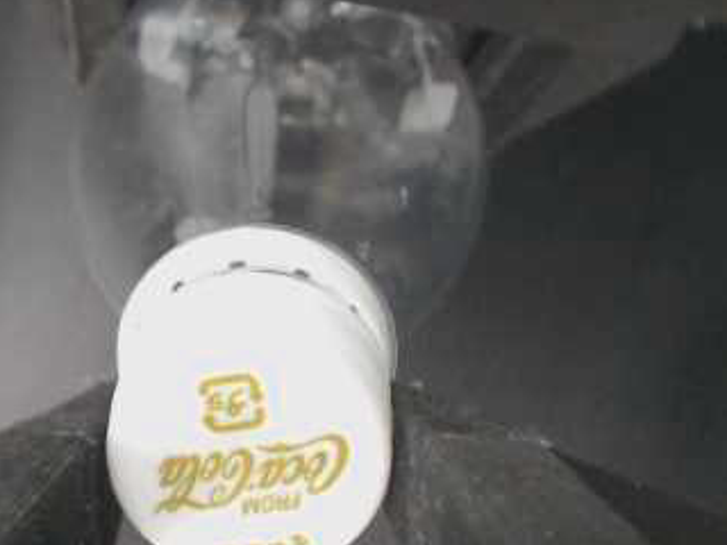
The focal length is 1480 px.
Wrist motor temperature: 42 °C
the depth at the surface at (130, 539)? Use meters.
0.386 meters
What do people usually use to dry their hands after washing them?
A towel
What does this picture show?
It shows a close-up of a white bottle cap with upside-down gold Coca-Cola lettering, on a clear bottle held between dark surfaces.
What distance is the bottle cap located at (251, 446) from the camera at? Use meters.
0.143 meters
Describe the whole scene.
A clear, rounded bottle is seen from its capped end, with a white cap printed in gold facing the camera. Dark grey and black surfaces surround it, and the view is rather blurry.
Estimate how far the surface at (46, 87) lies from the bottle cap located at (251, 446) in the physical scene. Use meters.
0.215 meters
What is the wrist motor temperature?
42 °C
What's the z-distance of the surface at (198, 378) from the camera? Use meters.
0.139 meters
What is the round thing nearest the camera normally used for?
Sealing a bottle
